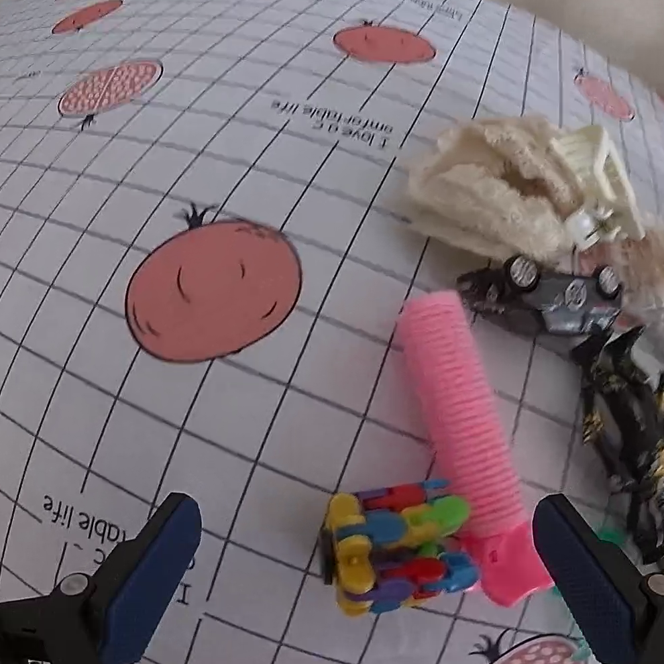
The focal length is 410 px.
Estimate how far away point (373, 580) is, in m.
0.101
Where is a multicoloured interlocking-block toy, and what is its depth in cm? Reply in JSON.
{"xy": [386, 558], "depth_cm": 10.8}
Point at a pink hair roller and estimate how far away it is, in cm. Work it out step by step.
Pixel: (450, 382)
Opposite edges: (437, 460), (505, 438)
Span in pixels = √((505 - 437)² + (460 - 438)²) = 71 px
Physical span ≈ 2.4 cm
Depth = focal length × physical span / span in pixels = 410 × 2.4 / 71 = 13.9 cm
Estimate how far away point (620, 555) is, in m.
0.074
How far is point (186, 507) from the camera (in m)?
0.097
